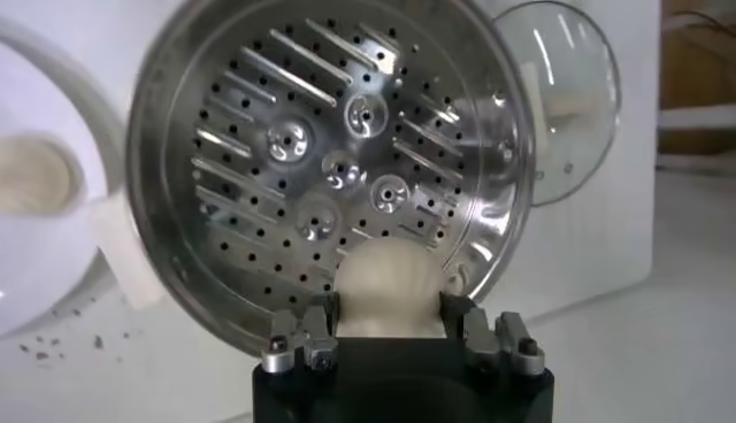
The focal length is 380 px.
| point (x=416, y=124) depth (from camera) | 34.2cm |
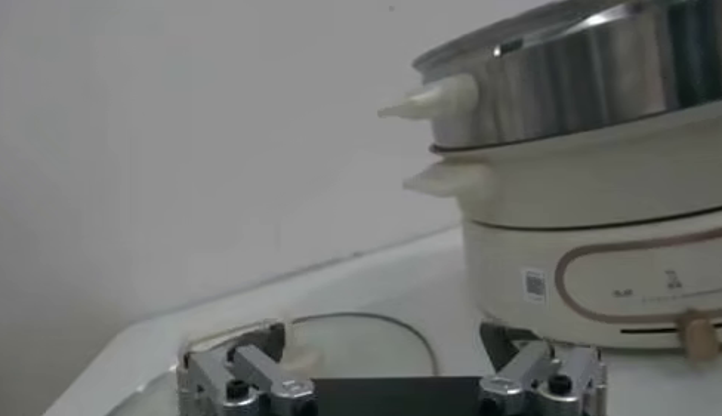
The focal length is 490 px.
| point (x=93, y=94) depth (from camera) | 63.6cm |
